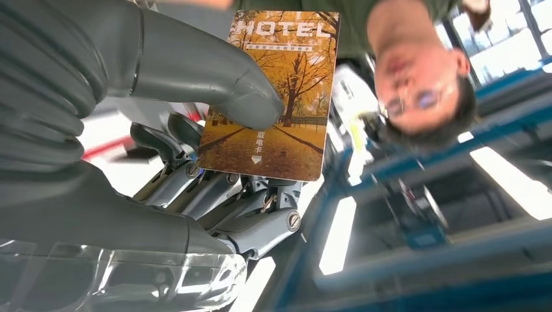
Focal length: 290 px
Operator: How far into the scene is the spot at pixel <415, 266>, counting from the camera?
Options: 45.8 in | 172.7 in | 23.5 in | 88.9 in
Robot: 88.9 in
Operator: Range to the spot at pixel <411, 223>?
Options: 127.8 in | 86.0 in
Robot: 86.0 in
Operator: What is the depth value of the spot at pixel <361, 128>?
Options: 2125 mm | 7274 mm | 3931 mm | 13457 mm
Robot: 2125 mm
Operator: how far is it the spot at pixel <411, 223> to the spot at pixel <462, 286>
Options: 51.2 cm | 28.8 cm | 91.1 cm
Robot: 51.2 cm
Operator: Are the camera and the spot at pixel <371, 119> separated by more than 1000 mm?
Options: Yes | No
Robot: Yes
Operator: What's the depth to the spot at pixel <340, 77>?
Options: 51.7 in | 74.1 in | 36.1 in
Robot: 74.1 in
